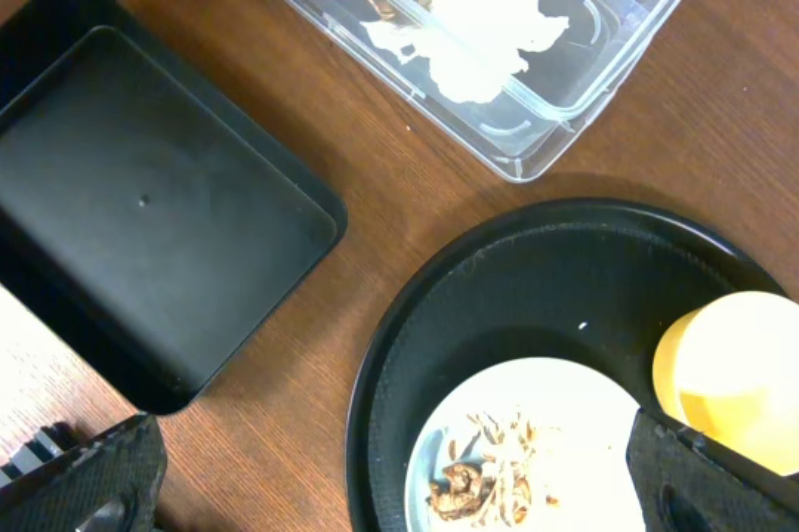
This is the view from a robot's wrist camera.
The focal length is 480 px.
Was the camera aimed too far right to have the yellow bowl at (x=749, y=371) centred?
no
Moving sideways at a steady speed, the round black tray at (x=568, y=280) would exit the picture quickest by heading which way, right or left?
right
